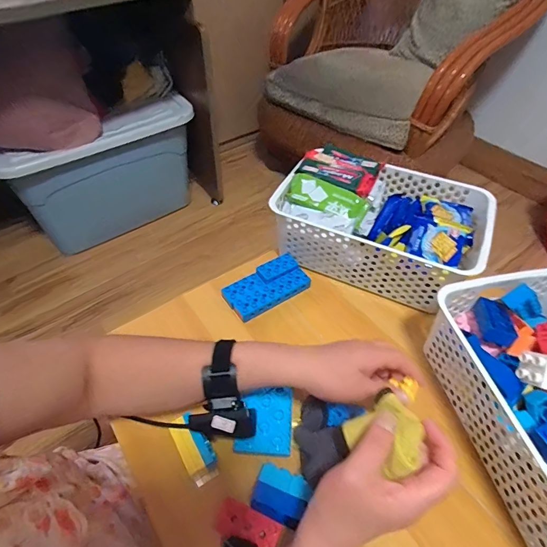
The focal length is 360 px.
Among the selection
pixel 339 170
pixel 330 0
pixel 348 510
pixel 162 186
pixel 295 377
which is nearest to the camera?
pixel 348 510

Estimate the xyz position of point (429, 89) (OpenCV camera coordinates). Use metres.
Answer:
(0.456, -0.537, 1.087)

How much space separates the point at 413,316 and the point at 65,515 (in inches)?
19.17

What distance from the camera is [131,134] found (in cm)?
107.5

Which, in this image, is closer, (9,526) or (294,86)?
(9,526)

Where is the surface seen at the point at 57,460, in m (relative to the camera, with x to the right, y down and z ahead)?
(-0.198, 0.171, 0.319)

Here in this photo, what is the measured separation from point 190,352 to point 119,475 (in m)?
0.203

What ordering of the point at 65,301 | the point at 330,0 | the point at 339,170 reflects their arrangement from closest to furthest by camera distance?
1. the point at 339,170
2. the point at 65,301
3. the point at 330,0

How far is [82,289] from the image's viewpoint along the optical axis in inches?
45.74

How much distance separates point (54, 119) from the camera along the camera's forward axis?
951mm

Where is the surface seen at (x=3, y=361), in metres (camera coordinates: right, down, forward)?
(-0.231, 0.075, 0.301)

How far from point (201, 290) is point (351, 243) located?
0.814ft

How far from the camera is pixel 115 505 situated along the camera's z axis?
408 millimetres

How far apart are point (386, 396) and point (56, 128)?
3.509 feet

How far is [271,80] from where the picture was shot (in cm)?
143.5

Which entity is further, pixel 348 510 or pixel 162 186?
pixel 162 186

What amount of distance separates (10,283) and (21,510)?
3.770ft

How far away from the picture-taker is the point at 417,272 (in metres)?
0.503

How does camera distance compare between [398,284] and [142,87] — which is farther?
[142,87]

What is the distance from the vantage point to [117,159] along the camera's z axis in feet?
3.621

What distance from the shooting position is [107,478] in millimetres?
426

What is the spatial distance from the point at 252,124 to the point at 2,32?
118.3 centimetres

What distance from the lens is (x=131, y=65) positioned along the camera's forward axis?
3.730 ft
